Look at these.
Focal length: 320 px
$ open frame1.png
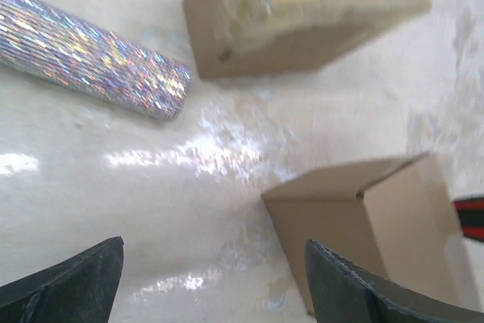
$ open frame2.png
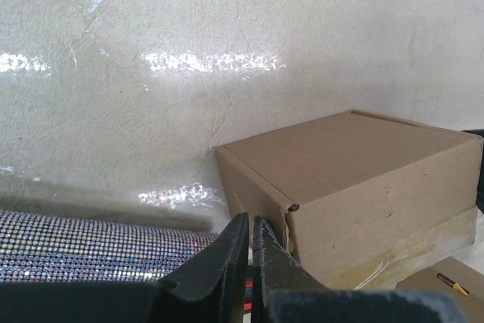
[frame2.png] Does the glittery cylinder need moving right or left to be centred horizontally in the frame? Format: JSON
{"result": "right"}

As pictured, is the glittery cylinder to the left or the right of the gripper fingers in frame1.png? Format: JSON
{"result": "left"}

